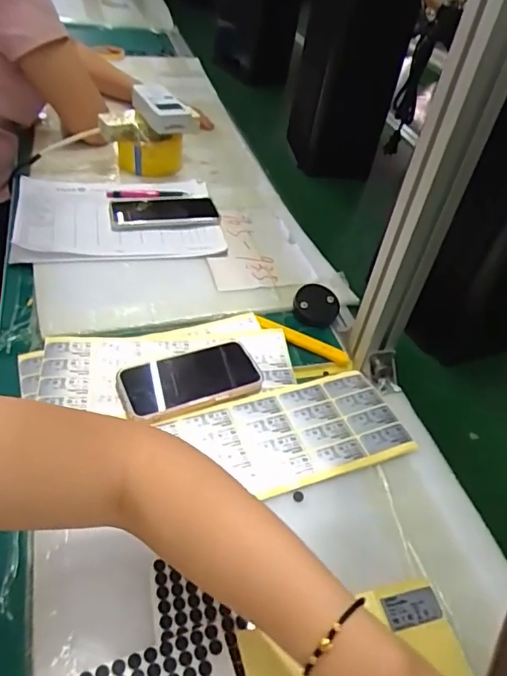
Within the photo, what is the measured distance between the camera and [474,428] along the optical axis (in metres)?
0.590

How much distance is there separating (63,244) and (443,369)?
0.534 meters

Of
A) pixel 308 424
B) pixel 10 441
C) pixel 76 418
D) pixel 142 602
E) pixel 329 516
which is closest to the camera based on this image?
pixel 10 441

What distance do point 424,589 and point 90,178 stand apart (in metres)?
0.786

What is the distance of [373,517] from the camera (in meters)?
0.479

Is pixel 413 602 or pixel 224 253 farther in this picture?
pixel 224 253

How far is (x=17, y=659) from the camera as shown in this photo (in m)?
0.381

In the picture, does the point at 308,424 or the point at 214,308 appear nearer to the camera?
the point at 308,424

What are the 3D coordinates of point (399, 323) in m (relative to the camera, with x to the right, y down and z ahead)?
(0.169, -0.016, 0.606)

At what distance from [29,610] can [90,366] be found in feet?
0.816

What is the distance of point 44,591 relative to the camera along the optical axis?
0.409 meters

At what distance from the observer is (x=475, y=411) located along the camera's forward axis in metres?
0.605

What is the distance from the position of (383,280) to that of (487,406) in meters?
0.189

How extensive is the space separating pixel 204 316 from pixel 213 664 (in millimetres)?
384

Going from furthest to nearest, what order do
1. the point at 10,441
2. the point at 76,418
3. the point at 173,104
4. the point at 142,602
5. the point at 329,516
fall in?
the point at 173,104, the point at 329,516, the point at 142,602, the point at 76,418, the point at 10,441

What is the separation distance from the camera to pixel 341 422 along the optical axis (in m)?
0.556

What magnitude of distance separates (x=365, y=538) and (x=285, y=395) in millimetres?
175

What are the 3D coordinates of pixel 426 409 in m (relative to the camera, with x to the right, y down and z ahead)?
(0.207, 0.086, 0.628)

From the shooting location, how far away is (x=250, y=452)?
524 millimetres

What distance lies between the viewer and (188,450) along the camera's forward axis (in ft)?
1.201

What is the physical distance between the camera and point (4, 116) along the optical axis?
0.930 meters

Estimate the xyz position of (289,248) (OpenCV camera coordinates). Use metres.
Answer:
(0.054, -0.134, 0.784)
